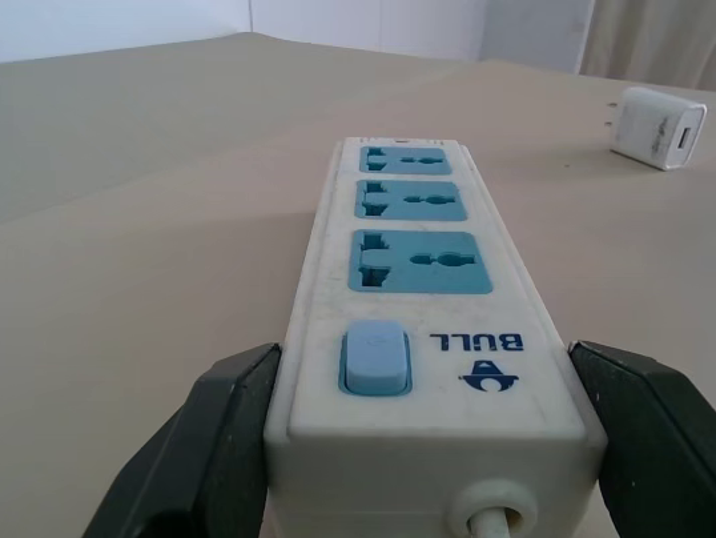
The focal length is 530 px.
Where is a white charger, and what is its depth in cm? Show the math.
Pixel: (658, 127)
Edge pixels: (616, 115), (697, 142)
Size in the image = √((697 − 616)² + (142 − 115)²) = 85 px
True size ≈ 5.0 cm
Distance = focal length × true size / size in the image = 530 × 5.0 / 85 = 31.2 cm
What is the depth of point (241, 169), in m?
0.290
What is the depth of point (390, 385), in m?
0.088
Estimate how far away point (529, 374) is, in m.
0.094
